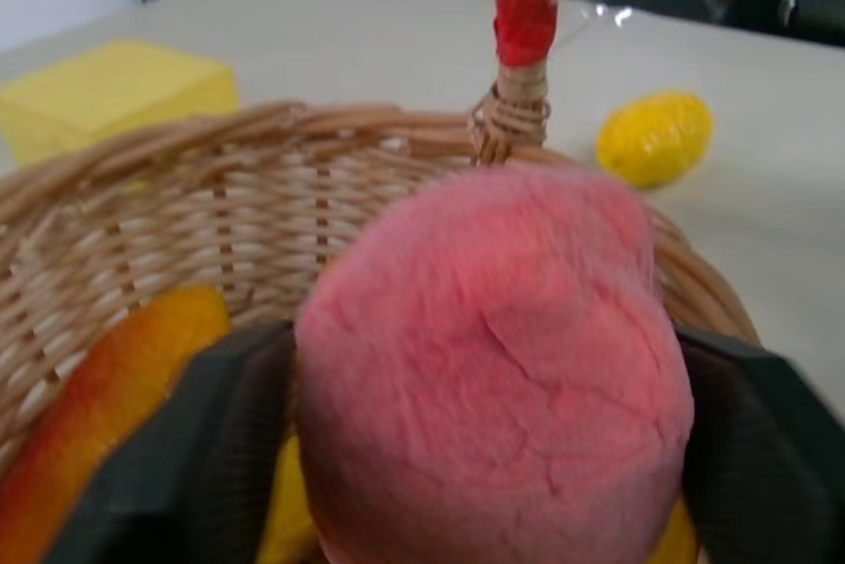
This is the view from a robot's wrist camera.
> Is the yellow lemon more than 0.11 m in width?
No.
